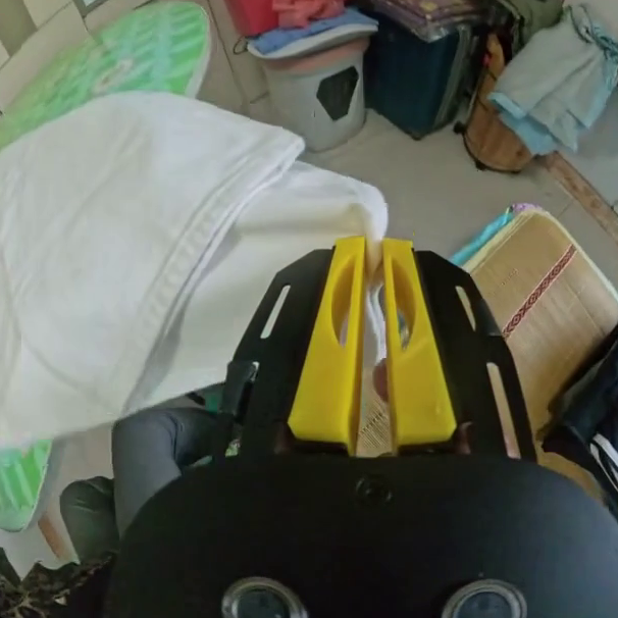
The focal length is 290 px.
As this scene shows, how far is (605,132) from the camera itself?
1.920ft

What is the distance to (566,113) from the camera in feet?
1.710

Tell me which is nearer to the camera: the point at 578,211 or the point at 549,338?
the point at 549,338

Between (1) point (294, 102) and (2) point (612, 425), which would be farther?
(1) point (294, 102)

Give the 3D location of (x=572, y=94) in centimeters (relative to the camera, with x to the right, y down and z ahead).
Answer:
(78.9, -68.5, 47.9)

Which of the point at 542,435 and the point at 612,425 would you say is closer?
the point at 612,425

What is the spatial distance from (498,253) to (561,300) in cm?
17.0

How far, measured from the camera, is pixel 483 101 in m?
0.856

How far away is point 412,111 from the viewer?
3.674ft

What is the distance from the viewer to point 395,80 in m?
1.034

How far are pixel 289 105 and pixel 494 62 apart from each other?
899mm

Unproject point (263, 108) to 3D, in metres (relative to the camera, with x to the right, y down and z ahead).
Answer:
(-0.328, -1.139, 1.457)

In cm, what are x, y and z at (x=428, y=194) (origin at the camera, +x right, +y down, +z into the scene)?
(53.3, -52.8, 117.5)

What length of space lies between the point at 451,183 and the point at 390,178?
298mm

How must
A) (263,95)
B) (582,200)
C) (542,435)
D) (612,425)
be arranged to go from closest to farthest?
1. (612,425)
2. (542,435)
3. (582,200)
4. (263,95)

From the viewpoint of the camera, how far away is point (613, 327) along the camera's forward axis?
371mm

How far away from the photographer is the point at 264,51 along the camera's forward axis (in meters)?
0.806

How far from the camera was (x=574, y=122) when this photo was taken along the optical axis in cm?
52.6

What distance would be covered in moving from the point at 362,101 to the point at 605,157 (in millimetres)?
1208

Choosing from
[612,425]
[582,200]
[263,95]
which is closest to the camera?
[612,425]

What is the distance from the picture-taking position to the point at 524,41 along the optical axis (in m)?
0.526

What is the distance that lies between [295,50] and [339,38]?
6.86 inches

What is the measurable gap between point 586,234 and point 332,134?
139.2 cm
